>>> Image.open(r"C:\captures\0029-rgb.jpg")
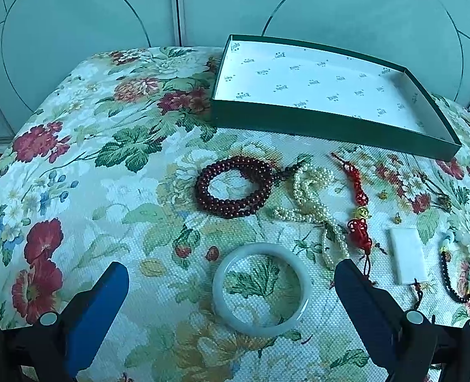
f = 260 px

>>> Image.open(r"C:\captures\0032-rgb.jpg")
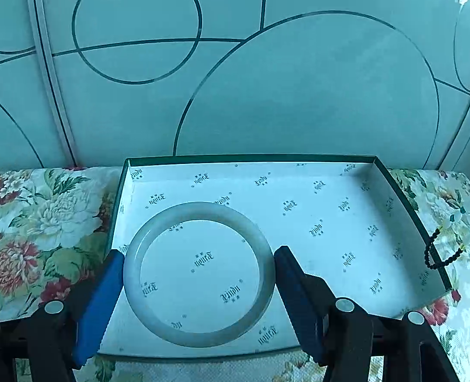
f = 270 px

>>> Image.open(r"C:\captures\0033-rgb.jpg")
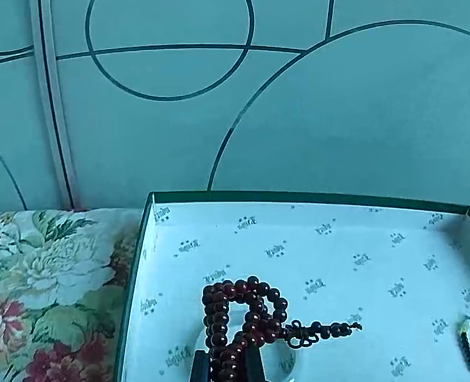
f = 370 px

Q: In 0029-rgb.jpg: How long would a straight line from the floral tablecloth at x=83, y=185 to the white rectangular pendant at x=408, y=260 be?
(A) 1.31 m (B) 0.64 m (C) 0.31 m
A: (C)
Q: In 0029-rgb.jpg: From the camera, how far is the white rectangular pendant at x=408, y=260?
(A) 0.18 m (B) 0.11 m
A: (A)
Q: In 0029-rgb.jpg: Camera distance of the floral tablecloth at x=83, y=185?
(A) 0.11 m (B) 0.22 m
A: (B)
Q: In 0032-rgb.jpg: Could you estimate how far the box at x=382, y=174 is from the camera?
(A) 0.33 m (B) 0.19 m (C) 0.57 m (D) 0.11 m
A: (A)
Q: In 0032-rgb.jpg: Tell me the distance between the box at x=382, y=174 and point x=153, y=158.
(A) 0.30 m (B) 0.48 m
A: (A)
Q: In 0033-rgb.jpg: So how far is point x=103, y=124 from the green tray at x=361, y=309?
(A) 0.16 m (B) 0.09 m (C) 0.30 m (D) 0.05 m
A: (C)
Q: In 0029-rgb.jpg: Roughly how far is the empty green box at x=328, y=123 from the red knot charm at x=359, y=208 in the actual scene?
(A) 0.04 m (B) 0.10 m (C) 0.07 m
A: (B)
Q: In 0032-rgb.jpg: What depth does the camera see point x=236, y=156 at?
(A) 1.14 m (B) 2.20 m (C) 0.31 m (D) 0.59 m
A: (C)
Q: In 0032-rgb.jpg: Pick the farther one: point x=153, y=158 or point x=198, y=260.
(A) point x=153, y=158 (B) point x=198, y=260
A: (A)
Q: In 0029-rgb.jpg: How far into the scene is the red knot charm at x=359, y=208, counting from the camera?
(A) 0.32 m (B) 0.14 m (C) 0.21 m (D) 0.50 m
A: (C)
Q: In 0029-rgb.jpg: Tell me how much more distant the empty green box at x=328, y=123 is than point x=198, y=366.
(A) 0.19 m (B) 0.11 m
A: (B)
